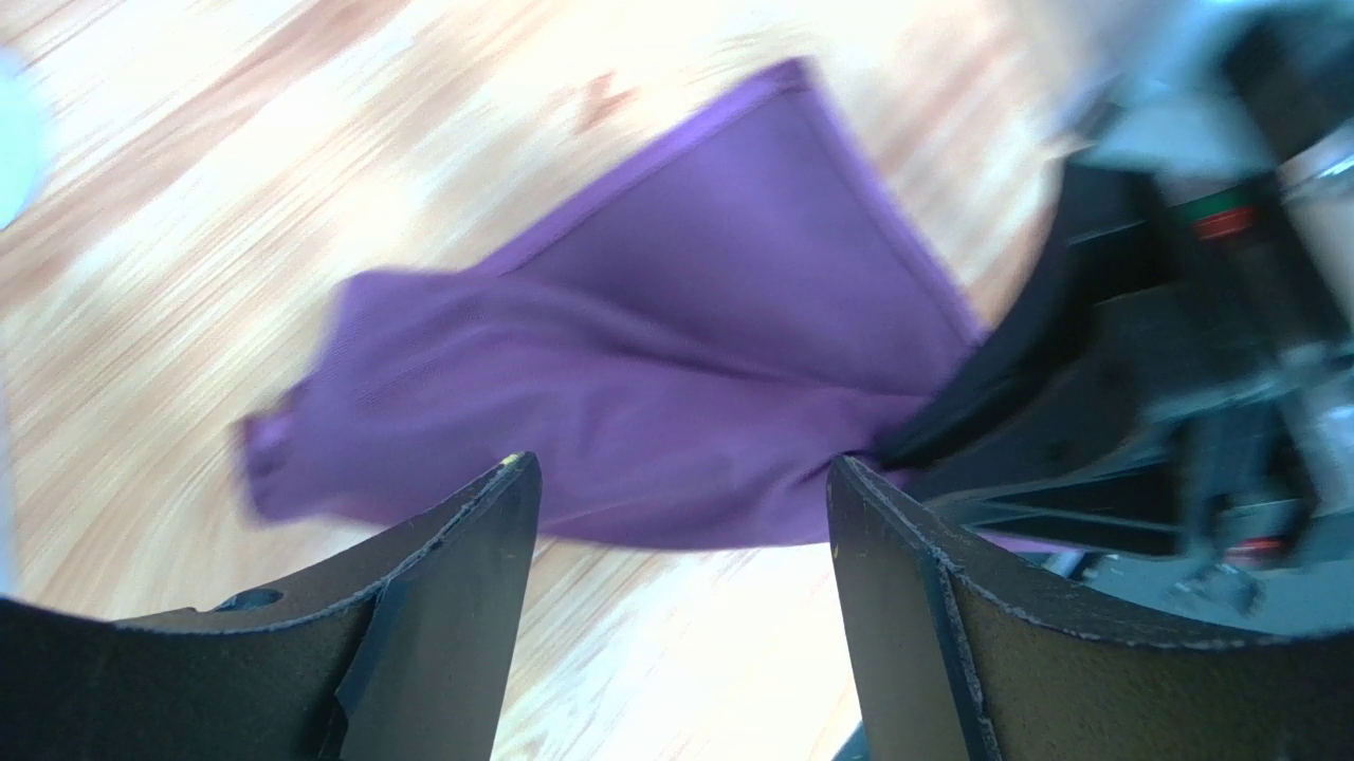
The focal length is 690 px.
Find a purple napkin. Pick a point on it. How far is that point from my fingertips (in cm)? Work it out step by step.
Where the fingertips would meet: pixel (683, 474), depth ≈ 14.9 cm
Purple napkin: pixel (716, 323), depth ≈ 21.9 cm
Forward = object depth − fingertip depth = 21.9 − 14.9 = 7.0 cm
Right of the fingertips ≈ 1.0 cm
Down from the fingertips ≈ -3.9 cm
Straight-line distance = √(forward² + right² + down²) = √(7.0² + 1.0² + (-3.9)²) = 8.1 cm
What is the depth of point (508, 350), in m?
0.20
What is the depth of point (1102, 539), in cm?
18.4
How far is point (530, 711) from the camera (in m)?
0.20
